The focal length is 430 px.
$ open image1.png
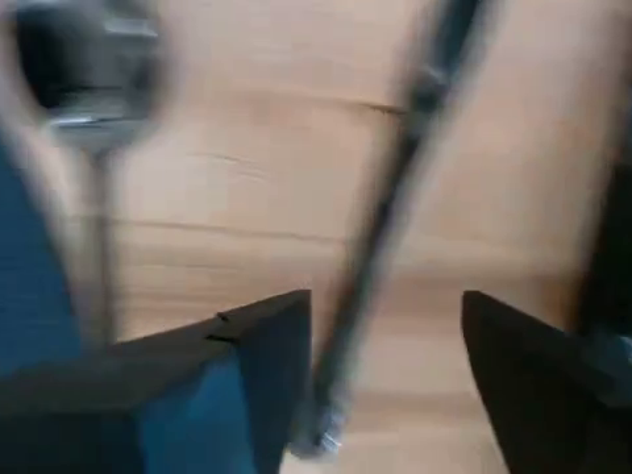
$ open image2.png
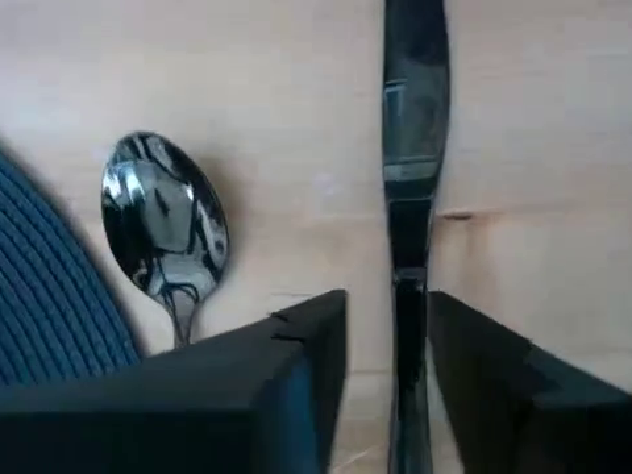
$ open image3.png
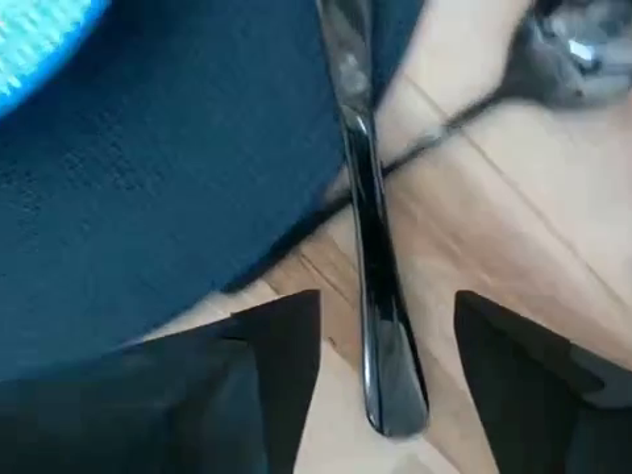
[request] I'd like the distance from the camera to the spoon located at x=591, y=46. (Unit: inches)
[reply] 5.0
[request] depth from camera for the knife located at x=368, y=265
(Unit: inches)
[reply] 5.6
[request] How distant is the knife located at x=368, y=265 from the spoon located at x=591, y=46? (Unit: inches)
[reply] 3.9
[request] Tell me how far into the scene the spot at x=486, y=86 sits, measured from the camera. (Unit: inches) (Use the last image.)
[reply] 5.3
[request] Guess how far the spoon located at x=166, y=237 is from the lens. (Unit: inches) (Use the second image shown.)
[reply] 5.1
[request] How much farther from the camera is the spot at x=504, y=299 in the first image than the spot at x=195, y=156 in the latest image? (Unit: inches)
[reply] 1.4
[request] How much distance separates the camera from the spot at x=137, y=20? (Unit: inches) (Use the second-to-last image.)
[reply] 5.8
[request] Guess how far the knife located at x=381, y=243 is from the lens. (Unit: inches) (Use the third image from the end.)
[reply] 6.5
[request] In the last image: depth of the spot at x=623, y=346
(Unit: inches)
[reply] 5.4
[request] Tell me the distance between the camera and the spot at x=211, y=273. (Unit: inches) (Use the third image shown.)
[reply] 5.8
